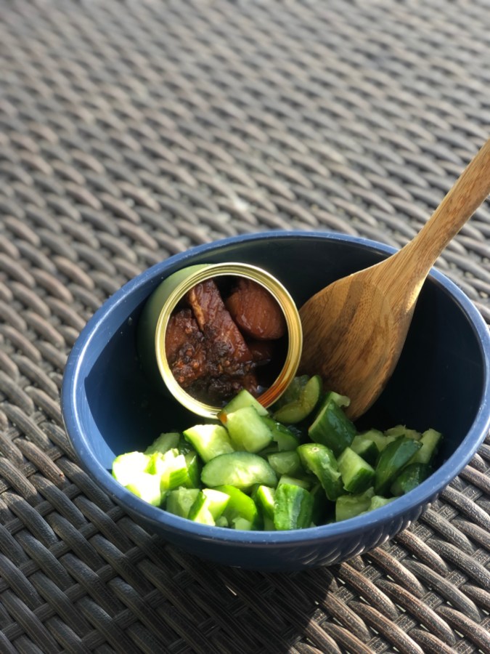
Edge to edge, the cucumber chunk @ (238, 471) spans 16 mm.
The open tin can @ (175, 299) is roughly 72 mm across.
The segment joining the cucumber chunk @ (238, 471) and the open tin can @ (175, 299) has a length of 89 mm.
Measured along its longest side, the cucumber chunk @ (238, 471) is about 32 mm.
